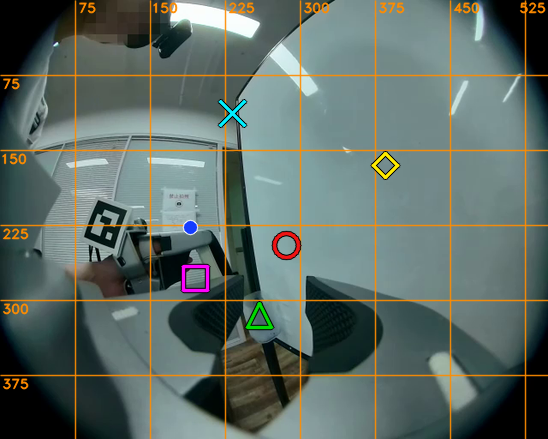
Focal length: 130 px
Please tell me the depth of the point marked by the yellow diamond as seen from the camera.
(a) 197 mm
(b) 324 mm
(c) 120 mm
(c)
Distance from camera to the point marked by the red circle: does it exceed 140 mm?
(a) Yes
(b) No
(a)
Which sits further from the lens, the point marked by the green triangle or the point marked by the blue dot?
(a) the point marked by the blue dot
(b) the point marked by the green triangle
(a)
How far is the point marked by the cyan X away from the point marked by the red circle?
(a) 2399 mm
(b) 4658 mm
(a)
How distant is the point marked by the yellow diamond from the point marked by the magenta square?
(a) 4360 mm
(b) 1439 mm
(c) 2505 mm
(b)
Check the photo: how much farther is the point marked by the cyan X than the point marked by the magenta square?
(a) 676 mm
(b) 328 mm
(a)
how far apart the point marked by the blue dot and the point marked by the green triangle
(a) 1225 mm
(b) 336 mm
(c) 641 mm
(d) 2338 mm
(a)
